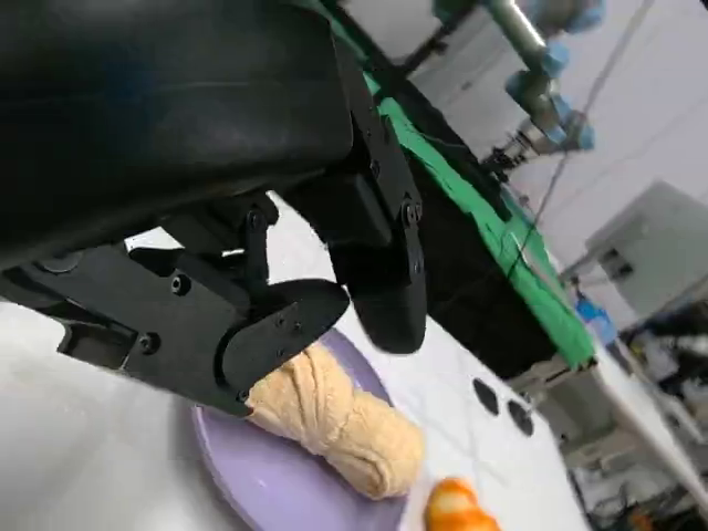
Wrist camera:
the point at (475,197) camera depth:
97.3 cm
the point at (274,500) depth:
26.6 cm
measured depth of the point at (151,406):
25.8 cm
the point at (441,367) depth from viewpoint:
57.8 cm
